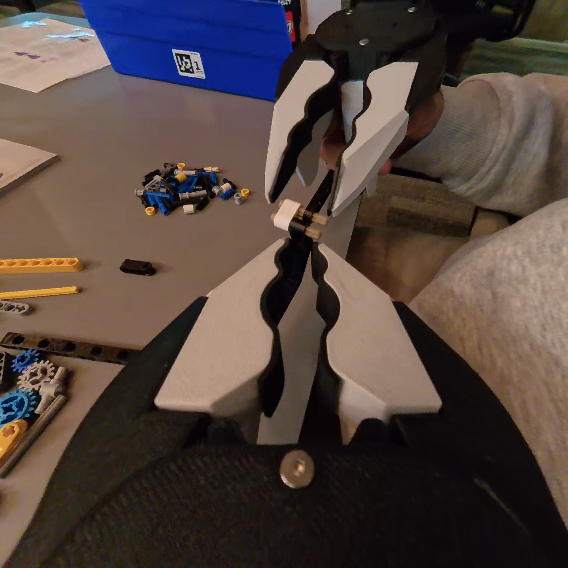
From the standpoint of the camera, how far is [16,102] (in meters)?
0.377

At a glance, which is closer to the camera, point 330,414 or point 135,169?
point 330,414

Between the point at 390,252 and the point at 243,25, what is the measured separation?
12.24 inches

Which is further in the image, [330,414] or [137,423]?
[330,414]

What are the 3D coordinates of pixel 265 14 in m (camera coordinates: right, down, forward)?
(-0.017, -0.293, 0.303)

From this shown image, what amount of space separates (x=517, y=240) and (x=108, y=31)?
527 mm

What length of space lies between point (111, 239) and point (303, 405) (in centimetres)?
19.7

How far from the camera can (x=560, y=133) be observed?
21.8cm

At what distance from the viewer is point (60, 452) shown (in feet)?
0.514

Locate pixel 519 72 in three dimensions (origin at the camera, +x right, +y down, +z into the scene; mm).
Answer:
(2087, -1862, 2307)

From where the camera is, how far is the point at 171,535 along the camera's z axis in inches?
1.79

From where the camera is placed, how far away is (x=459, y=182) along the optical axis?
264 mm

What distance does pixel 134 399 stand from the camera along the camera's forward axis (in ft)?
0.226

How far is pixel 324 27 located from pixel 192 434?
0.233 meters

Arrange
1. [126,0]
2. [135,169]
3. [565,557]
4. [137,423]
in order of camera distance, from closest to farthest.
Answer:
[565,557] < [137,423] < [135,169] < [126,0]

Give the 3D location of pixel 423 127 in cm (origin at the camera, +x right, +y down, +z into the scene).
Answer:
(11.3, -12.5, 21.7)

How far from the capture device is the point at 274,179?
143 millimetres

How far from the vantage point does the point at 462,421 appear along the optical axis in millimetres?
60

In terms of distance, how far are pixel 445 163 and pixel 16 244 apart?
36.6 cm

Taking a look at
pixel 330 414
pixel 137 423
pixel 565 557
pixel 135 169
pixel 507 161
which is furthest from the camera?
pixel 135 169

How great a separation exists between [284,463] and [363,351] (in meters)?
0.035

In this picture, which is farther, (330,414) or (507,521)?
(330,414)

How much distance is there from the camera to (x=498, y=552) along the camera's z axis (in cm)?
4.1
